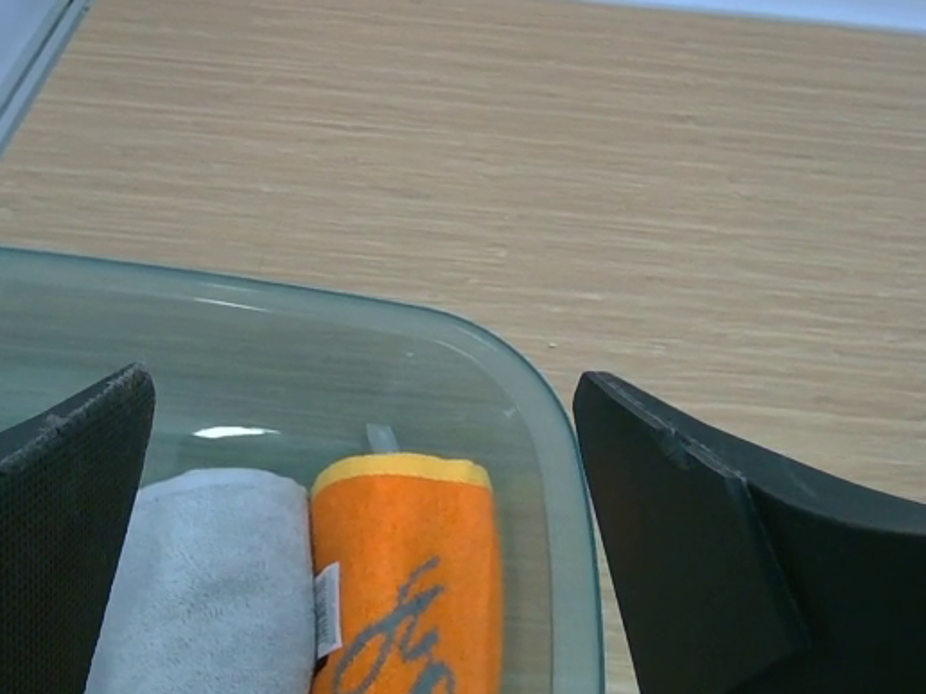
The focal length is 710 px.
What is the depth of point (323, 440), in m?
0.357
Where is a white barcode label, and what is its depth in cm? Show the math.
Location: (327, 585)
Opposite edges: (326, 567), (329, 653)
Size in the image = √((329 - 326)² + (653 - 567)²) = 86 px
Real size ≈ 2.9 cm
Depth = focal length × real size / size in the image = 710 × 2.9 / 86 = 23.9 cm
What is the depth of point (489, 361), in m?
0.302
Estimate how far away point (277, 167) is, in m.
0.478
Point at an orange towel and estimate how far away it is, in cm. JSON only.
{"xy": [404, 522], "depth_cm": 26.7}
